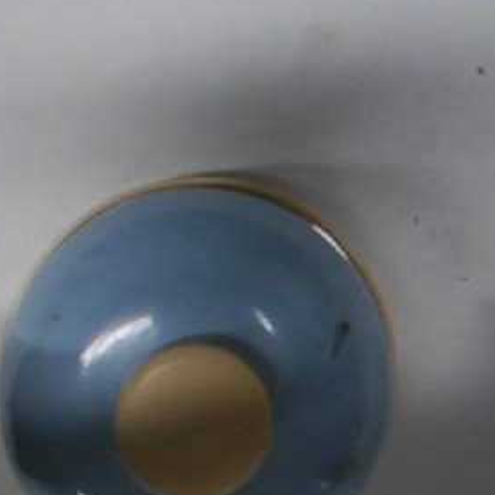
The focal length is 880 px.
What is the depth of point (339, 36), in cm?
15.7
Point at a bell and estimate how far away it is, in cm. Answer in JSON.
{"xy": [196, 425], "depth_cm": 11.2}
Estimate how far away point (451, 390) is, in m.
0.157
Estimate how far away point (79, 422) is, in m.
0.117
